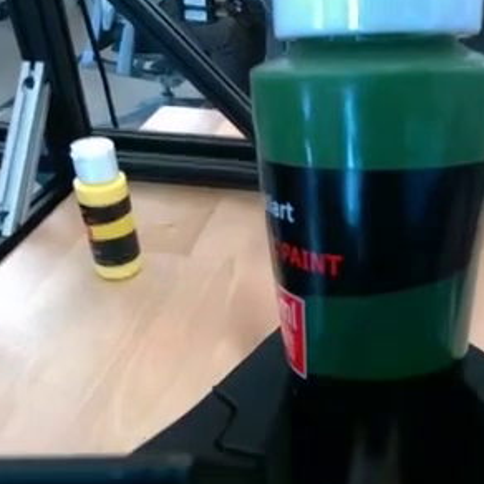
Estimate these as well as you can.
width of the yellow bottle at column 103, row 193:
3 centimetres
lens-to-green paint bottle at column 378, row 96 distance:
6 centimetres
approx. length of the yellow bottle at column 103, row 193:
10 centimetres
the yellow bottle at column 103, row 193 z distance from camera:
36 centimetres
